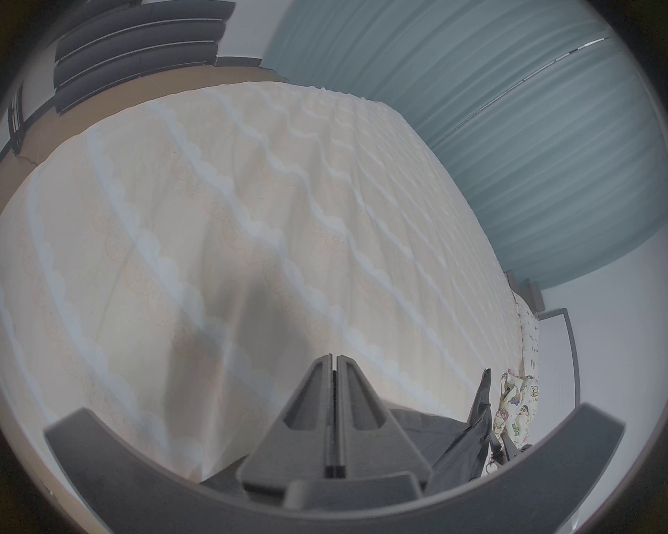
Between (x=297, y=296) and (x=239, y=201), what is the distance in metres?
0.094

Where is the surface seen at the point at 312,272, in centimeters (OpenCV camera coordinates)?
(-1.8, 0.5, 15.4)

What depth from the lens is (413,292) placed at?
0.225 metres

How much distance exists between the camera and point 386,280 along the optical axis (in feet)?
0.663

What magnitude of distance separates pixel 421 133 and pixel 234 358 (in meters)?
1.490

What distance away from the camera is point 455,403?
21.2 centimetres

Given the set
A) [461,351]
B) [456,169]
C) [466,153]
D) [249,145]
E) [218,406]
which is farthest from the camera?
[456,169]

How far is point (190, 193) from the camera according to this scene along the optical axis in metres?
0.116

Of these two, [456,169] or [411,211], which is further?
[456,169]

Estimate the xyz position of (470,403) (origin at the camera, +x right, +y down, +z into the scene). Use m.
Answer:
(0.264, 0.262, 0.240)

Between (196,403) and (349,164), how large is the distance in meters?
0.310

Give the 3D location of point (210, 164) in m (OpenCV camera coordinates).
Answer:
(-0.111, -0.093, 0.131)

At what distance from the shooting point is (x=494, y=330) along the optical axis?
44.8cm

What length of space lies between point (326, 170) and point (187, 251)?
182 mm

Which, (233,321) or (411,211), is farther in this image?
(411,211)

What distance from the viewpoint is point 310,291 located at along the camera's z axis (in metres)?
0.147

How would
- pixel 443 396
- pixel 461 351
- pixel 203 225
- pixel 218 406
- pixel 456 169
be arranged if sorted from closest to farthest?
pixel 218 406 → pixel 203 225 → pixel 443 396 → pixel 461 351 → pixel 456 169

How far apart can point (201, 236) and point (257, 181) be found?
0.075 metres

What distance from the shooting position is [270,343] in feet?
0.379

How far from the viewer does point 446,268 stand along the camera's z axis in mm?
317

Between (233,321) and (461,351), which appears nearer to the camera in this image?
(233,321)

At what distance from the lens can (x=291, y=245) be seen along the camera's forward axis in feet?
0.490

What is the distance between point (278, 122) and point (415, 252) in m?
0.271
